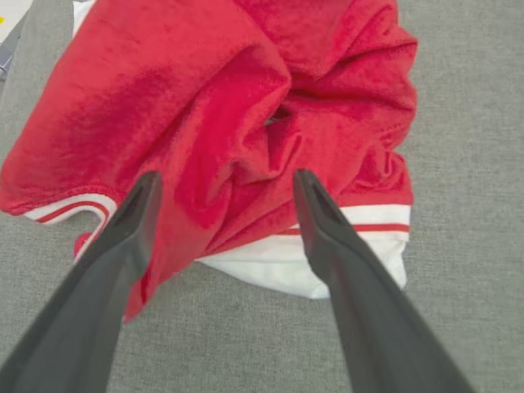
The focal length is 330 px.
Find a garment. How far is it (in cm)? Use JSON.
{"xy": [229, 83], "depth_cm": 11.8}
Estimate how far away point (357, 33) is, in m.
0.145
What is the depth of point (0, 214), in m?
0.192
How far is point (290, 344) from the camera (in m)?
0.155
